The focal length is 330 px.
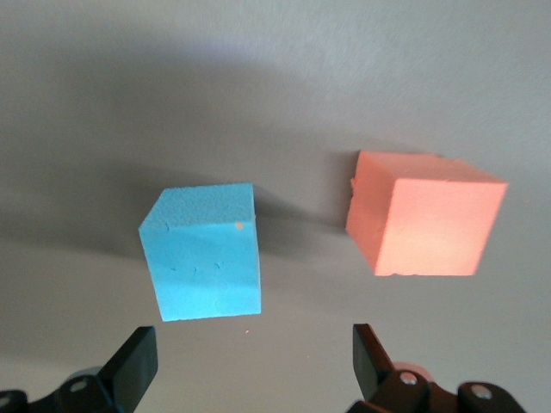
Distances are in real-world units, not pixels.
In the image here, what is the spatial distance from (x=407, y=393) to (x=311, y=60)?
172 millimetres

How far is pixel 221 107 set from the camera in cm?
20.0

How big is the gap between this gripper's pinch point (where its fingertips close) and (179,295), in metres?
0.049

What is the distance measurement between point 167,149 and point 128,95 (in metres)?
0.037

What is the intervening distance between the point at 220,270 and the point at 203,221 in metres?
0.029

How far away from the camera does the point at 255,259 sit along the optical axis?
0.178 m

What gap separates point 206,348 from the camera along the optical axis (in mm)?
278

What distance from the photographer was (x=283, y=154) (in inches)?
8.47

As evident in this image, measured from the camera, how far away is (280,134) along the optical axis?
210 millimetres

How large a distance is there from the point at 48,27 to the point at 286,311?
240 mm

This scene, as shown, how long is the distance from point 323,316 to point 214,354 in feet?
0.322

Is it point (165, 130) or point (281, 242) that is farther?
point (281, 242)

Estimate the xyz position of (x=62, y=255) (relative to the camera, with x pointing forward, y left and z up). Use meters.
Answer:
(0.232, 0.151, -0.033)

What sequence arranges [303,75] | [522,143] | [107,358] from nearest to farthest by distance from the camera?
1. [303,75]
2. [522,143]
3. [107,358]

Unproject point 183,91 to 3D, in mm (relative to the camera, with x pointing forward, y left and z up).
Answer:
(195, 55, 68)

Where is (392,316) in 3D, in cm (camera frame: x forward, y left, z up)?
(27.9, -9.7, -9.1)

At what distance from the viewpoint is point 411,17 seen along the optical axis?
189 millimetres

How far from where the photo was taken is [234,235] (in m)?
0.172

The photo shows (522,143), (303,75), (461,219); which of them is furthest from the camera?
(522,143)

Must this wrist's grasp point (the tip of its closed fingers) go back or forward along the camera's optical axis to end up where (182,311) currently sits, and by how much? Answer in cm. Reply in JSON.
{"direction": "forward", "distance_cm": 2.4}

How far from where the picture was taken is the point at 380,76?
0.657ft

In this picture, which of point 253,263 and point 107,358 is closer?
point 253,263

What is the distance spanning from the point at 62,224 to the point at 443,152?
262mm

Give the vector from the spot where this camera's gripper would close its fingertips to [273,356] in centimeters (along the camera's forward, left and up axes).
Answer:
(12.4, -0.7, -6.9)

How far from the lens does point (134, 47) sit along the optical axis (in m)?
0.184

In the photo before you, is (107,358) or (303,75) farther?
(107,358)

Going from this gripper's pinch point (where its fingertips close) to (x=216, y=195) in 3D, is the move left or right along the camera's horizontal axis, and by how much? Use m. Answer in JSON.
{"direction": "left", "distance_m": 0.027}
